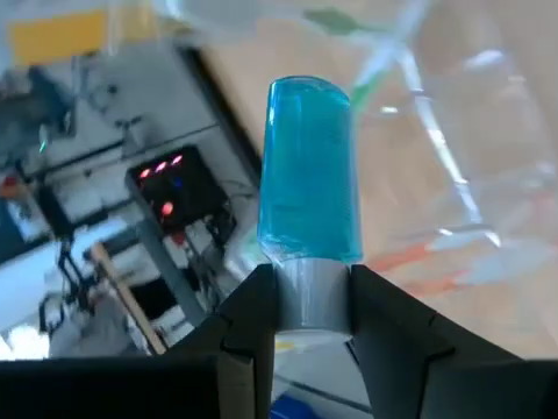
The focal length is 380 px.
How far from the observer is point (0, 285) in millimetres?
2901

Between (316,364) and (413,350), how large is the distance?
9.264 ft

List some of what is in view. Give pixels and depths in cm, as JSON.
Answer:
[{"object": "teal toothpaste tube", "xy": [308, 169], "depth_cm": 10.7}]

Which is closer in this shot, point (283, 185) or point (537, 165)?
point (283, 185)

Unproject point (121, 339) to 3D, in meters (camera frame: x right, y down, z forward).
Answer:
(-1.147, 0.944, 2.718)

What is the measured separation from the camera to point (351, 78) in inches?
11.07

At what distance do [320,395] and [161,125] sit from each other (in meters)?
2.360

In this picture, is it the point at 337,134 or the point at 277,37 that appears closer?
the point at 337,134

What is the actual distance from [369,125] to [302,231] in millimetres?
209

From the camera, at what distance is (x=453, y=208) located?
264mm

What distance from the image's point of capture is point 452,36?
0.214m

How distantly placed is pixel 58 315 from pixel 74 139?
4.873ft

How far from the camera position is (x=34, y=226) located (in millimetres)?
2595

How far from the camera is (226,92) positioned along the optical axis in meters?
0.416

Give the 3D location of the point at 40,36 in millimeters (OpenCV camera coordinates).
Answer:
(-174, -126, 273)

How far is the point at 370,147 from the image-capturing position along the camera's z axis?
0.978ft

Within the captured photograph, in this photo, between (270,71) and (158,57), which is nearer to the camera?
(270,71)

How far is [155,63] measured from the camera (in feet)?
7.873
